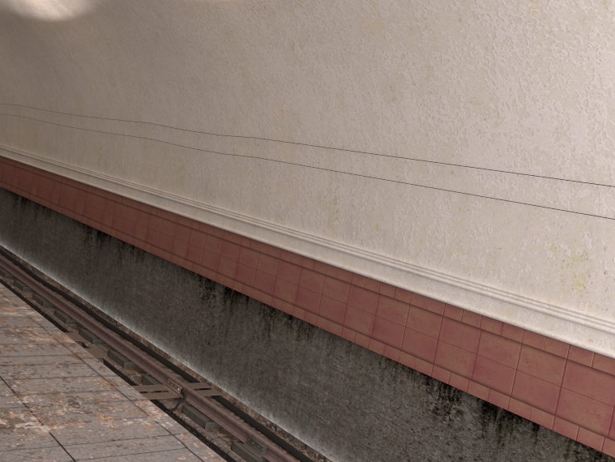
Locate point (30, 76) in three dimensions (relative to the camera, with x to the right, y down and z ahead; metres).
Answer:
(-5.47, -3.05, 13.92)

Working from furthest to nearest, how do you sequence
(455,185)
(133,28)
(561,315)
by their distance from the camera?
1. (133,28)
2. (455,185)
3. (561,315)

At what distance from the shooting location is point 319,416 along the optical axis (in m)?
7.66

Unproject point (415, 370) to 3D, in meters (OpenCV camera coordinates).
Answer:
(1.00, 1.29, 6.75)

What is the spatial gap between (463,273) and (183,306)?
15.7 ft

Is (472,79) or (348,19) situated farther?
(348,19)

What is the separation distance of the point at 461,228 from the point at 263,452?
2932mm

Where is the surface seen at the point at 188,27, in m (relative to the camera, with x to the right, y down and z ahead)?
(-1.42, -2.41, 8.43)

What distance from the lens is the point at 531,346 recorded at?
5761 mm

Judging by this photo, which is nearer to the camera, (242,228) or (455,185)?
(455,185)

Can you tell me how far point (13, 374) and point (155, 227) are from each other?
5.31 metres

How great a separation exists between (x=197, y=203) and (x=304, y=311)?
2.61 metres

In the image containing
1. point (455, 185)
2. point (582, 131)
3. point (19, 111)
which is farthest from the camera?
point (19, 111)

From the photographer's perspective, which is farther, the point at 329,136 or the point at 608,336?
the point at 329,136

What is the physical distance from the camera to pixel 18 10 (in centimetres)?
1181

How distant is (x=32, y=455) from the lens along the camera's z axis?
13.4 ft

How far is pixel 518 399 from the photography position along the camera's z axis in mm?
5814

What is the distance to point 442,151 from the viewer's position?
6.31 m

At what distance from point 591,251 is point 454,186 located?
1335 mm

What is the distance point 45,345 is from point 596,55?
489 cm

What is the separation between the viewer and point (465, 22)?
546cm

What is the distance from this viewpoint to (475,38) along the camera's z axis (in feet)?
18.0

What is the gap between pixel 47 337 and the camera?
6.38 m
